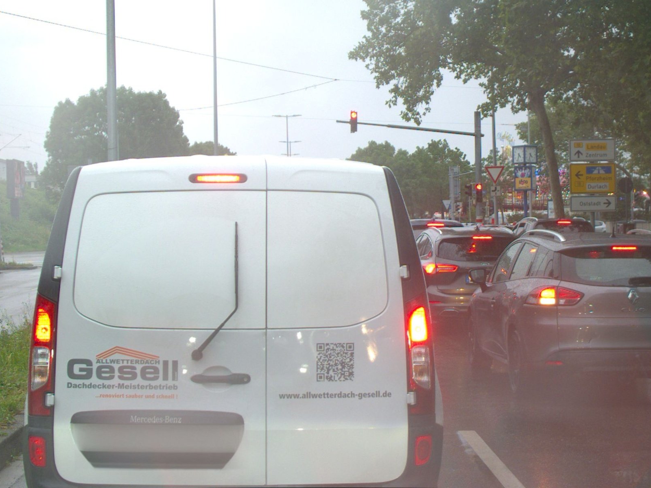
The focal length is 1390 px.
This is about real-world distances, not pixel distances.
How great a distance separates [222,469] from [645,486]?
6761 millimetres

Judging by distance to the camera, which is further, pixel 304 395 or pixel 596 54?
pixel 596 54

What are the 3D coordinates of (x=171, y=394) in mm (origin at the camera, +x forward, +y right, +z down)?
(5463, -604, 586)

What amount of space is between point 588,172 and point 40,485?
39.4 m

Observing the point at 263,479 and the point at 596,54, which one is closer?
the point at 263,479

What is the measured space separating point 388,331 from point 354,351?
0.52 feet

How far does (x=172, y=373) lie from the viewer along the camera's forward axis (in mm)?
5480

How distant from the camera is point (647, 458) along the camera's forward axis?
1131 centimetres

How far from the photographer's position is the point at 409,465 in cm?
551

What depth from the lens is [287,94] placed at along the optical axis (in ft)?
18.0

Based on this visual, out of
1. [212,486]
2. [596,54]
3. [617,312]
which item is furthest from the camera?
[596,54]

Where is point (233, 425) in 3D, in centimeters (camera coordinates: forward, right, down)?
(544, -36, 70)

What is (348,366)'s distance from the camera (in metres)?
5.49

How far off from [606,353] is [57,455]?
6774mm

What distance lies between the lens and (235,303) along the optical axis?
5.48 m

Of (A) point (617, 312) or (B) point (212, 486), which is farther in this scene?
(A) point (617, 312)

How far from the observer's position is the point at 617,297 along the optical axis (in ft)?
37.3

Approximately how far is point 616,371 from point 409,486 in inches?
243

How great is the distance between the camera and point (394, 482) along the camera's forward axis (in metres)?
5.51

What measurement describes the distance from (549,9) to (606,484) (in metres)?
25.1

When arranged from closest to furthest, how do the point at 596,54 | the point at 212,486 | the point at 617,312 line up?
the point at 212,486, the point at 617,312, the point at 596,54

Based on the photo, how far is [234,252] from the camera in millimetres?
5501

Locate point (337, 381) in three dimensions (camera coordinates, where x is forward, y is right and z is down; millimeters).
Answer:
(5508, 47, 539)
